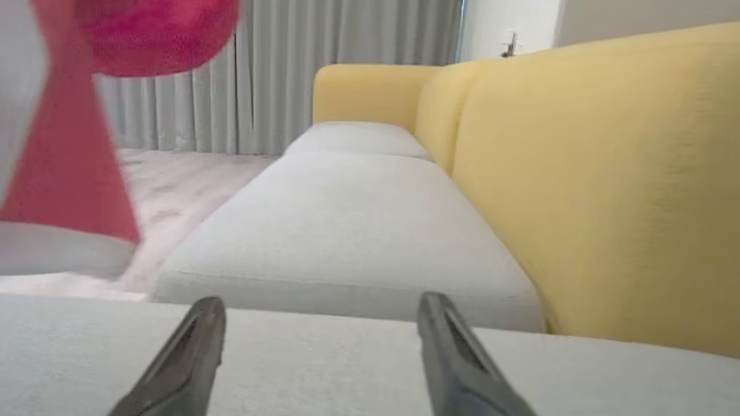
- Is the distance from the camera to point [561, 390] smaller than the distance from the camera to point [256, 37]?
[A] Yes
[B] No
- A
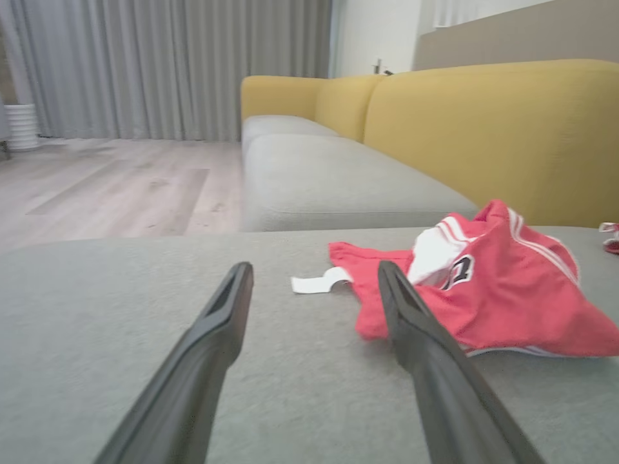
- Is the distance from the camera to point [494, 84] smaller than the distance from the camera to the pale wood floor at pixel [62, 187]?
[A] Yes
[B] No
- A
